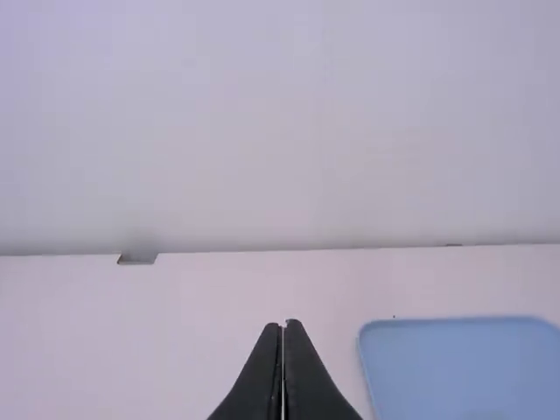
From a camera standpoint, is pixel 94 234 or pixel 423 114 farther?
pixel 94 234

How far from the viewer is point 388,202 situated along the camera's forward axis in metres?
0.590

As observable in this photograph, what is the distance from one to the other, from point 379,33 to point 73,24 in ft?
1.331

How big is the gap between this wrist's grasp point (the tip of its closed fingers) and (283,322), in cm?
40.0

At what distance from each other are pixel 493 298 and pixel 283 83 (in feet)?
1.460

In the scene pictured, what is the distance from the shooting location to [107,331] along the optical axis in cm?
46.6

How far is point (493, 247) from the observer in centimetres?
62.2

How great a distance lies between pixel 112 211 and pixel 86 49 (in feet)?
0.848

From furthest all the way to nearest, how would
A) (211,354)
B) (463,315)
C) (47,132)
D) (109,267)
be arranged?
(109,267) → (47,132) → (463,315) → (211,354)

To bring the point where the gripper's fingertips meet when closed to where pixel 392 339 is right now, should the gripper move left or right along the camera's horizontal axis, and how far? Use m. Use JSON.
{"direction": "right", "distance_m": 0.144}

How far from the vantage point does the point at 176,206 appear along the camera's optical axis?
1.941 ft

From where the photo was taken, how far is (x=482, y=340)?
1.444 feet

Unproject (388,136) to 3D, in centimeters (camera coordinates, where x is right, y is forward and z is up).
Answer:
(16.5, 53.0, 12.1)

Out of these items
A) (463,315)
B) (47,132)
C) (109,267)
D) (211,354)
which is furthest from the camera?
(109,267)

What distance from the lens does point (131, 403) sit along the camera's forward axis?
378 millimetres

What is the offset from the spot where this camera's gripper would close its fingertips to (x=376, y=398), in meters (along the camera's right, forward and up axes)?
(0.105, 0.282, -0.169)

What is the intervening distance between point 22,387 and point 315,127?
0.503 meters

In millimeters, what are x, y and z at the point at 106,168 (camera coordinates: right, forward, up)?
(-285, 556, 74)

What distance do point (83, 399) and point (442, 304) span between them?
1.574 ft

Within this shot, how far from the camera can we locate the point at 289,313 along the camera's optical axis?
19.30 inches

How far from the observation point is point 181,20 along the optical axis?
17.60 inches

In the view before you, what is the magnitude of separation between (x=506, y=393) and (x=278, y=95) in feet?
1.532

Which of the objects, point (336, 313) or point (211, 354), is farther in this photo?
point (336, 313)

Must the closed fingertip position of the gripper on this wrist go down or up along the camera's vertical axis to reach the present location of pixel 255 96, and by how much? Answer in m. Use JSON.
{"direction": "up", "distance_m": 0.206}

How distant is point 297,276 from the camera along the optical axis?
55.9cm

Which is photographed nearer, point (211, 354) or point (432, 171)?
point (211, 354)

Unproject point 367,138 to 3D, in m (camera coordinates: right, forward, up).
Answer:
(0.135, 0.533, 0.117)
